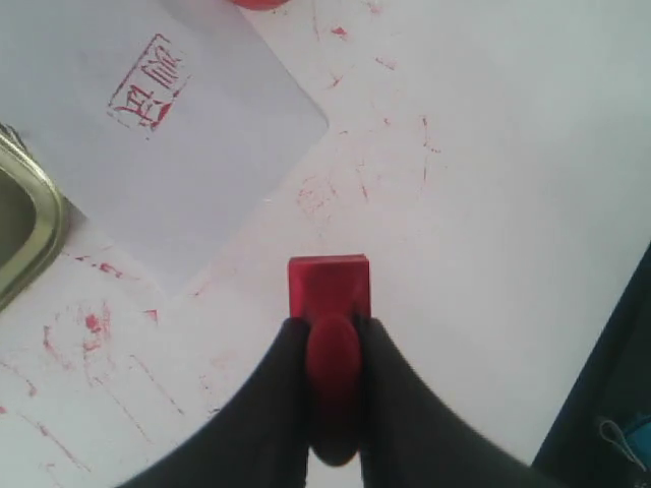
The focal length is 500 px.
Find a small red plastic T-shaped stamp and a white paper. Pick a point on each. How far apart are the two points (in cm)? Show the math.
Small red plastic T-shaped stamp: pixel (329, 285), depth ≈ 11.9 cm
White paper: pixel (86, 94), depth ≈ 19.4 cm
Difference in the image plane ≈ 11.2 cm
Depth difference = 19.4 − 11.9 = 7.5 cm
Total distance = √(difference in the image plane² + depth difference²) = √(11.2² + 7.5²) = 13.5 cm
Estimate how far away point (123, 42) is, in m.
0.20
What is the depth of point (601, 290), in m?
0.34
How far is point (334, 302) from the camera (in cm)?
11.8
